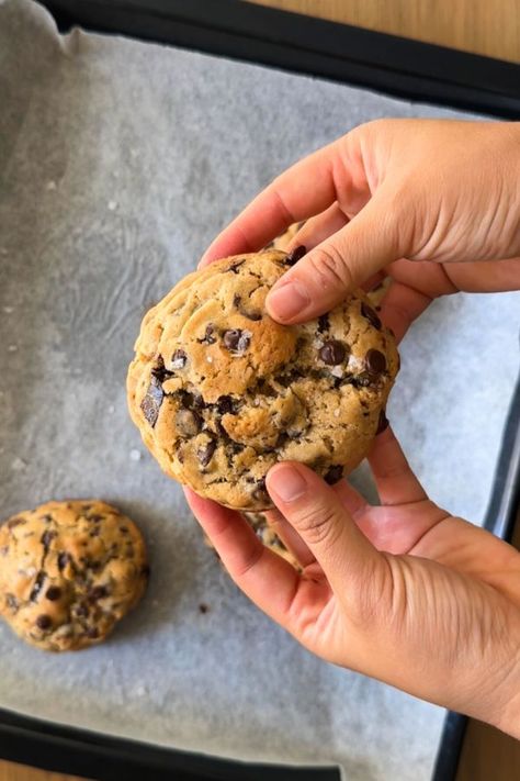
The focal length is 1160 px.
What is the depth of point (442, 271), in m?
0.573
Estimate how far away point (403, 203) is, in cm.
46.1
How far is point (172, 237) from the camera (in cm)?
65.7
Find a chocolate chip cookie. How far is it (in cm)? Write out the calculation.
Location: (257, 381)
Opposite edges: (127, 381), (393, 381)
Apparent size = 393 - 127 = 266 px
Real size ≈ 10.3 cm
Distance from the camera = focal length * real size / apparent size = 1160 * 10.3 / 266 = 44.9 cm
